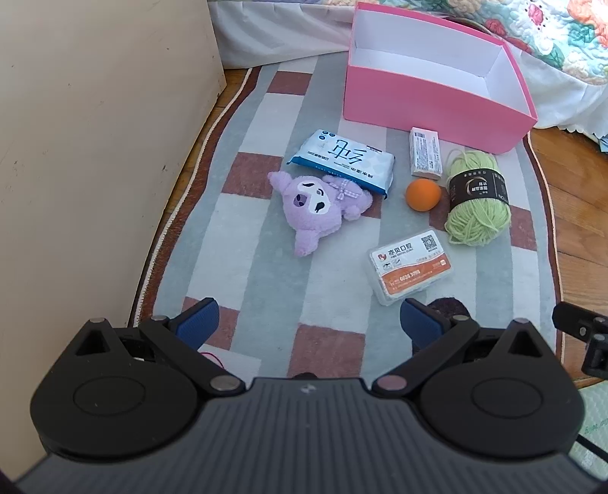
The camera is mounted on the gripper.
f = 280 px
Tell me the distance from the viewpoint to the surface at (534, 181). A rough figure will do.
Depth: 36 cm.
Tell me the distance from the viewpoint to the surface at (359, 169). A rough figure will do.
Depth: 32 cm.
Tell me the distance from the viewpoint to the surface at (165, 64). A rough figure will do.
Depth: 26 cm.
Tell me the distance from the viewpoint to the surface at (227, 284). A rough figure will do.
Depth: 30 cm.
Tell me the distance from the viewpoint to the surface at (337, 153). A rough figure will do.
Depth: 34 cm.
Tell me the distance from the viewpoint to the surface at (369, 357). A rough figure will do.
Depth: 27 cm.
